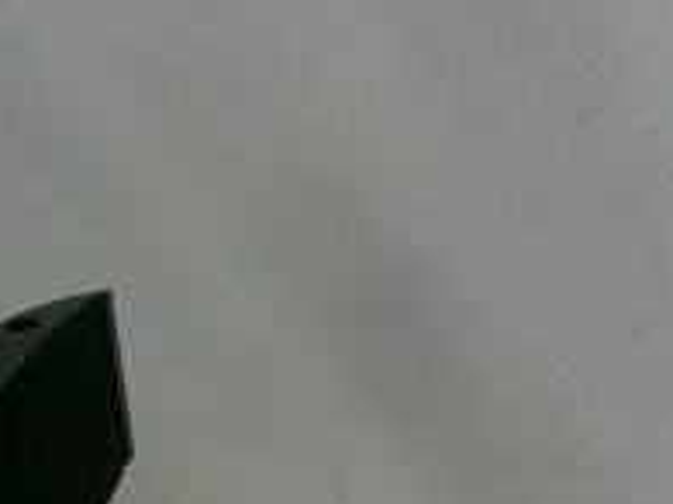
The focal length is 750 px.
Prompt: How far away does the spot at x=415, y=163 sit from the point where this was shot? No need to be exact. Say it as you would aloud.
Response: Twenty-one centimetres.

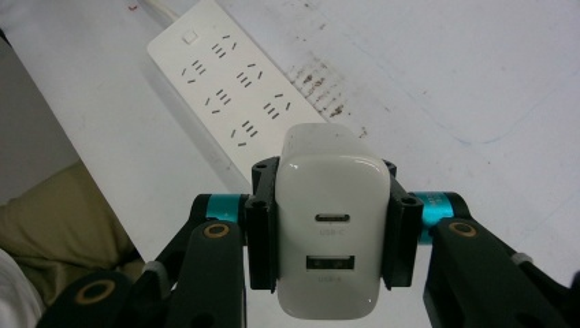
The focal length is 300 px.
Prompt: How far away does the spot at x=371, y=274 sit from the point where this was shot? No need to be exact. Say it as you would aloud.
Response: Eight centimetres.

